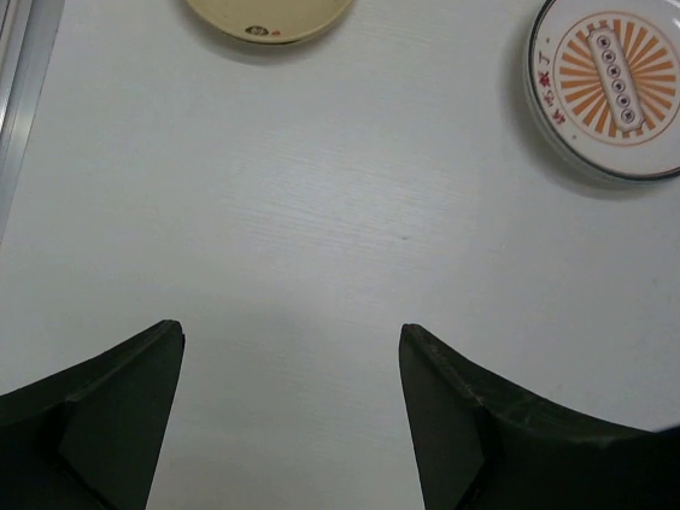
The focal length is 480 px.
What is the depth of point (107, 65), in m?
0.37
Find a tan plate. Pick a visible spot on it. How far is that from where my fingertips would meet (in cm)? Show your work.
Where the fingertips would meet: pixel (288, 331), depth ≈ 14.9 cm
Tan plate: pixel (257, 13), depth ≈ 37.1 cm
Forward = object depth - fingertip depth = 37.1 - 14.9 = 22.2 cm
Right of the fingertips ≈ -3.3 cm
Down from the fingertips ≈ -22.5 cm
Distance = √(forward² + right² + down²) = √(22.2² + (-3.3)² + (-22.5)²) = 31.8 cm
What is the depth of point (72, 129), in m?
0.36
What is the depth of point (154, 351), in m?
0.13
